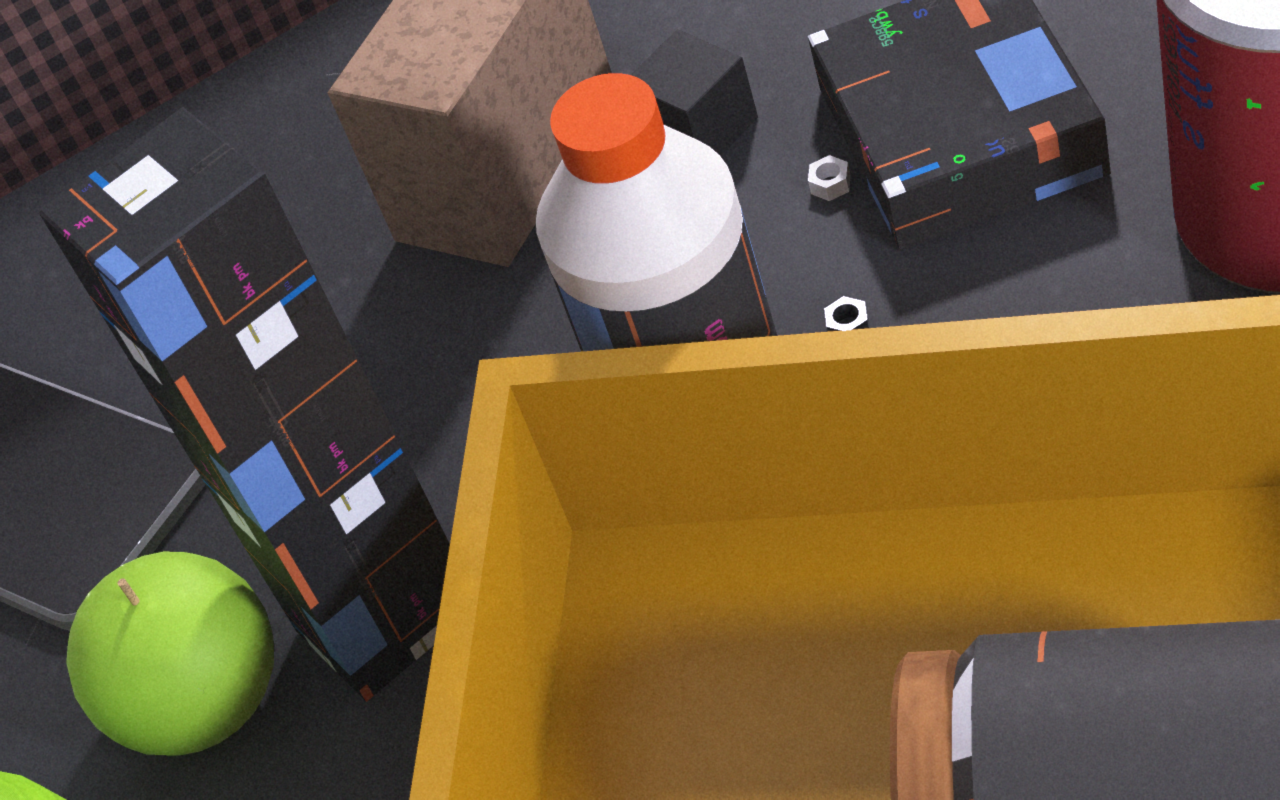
Question: As seen in the photo, which lies farther from the camera: the surface at (1221, 565) or the surface at (142, 408)?
Answer: the surface at (142, 408)

Question: Which one is closer up, the surface at (140, 505) or the surface at (1093, 622)?
Answer: the surface at (1093, 622)

Question: If you measured from the camera, how much farther would the nut seen at (829, 170) be than the surface at (250, 377)?
Answer: 189 mm

Question: Give me the depth of the box seen at (464, 115).
Answer: 765 mm

